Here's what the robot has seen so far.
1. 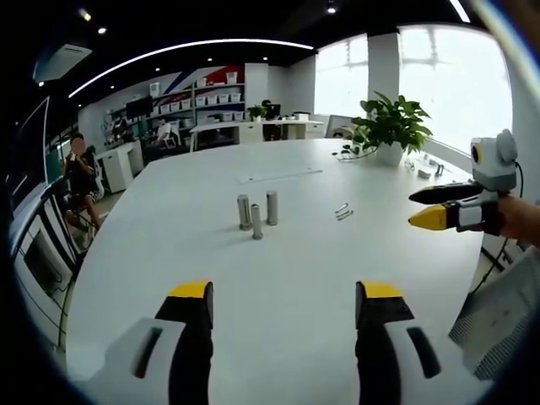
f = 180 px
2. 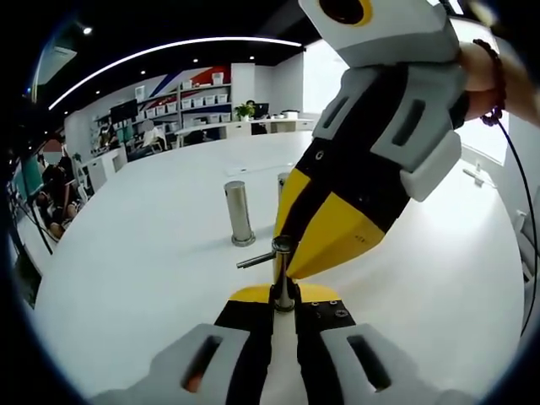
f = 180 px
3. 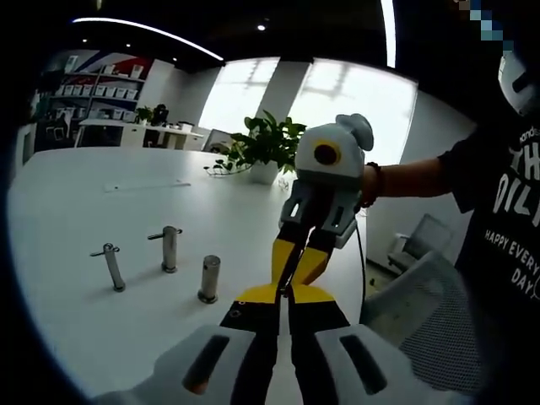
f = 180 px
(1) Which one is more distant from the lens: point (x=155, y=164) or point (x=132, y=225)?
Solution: point (x=155, y=164)
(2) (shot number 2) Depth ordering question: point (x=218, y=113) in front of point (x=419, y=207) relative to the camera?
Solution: no
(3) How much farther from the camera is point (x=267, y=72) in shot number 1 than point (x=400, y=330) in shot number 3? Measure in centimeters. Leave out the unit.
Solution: 433.8
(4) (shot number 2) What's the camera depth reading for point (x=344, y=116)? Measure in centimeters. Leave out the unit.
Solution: 8.3
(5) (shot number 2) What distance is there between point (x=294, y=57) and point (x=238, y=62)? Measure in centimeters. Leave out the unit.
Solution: 177.9
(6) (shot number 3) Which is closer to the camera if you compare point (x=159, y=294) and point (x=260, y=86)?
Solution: point (x=159, y=294)
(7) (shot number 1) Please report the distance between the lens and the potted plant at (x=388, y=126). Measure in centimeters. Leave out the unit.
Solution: 63.7
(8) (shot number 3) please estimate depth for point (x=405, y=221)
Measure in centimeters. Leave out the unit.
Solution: 197.0
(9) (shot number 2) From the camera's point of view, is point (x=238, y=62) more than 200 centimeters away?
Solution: yes
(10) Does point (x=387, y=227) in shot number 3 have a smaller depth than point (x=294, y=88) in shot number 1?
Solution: yes
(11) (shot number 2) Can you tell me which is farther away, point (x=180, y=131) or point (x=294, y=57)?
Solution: point (x=294, y=57)
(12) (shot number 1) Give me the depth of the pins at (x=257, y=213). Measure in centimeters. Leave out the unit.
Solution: 28.6
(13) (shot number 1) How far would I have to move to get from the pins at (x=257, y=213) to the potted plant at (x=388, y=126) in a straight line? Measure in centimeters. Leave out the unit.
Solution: 72.4
